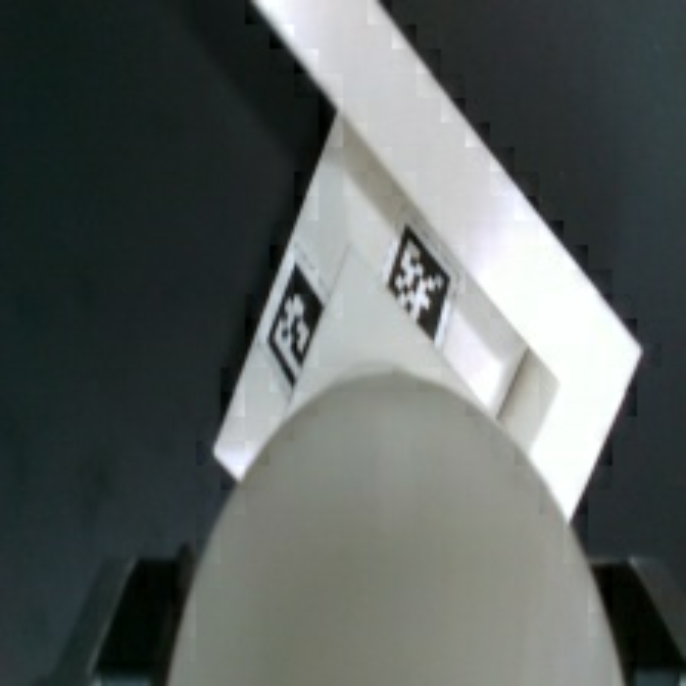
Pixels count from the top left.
How far is the surface at (231, 271) from where the picture was taken in centimeters? A rough figure will do. Return JSON. Answer: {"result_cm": 18}
How far is the surface at (614, 117) from where the picture was taken in centimeters? A rough figure will do. Return JSON. Answer: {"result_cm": 18}
How far is the surface at (565, 222) from where the picture was taken in centimeters? A rough figure will do. Return JSON. Answer: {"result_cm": 18}
How far is the surface at (623, 71) from where the picture was taken in centimeters? A rough figure will do. Return JSON. Answer: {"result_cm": 18}
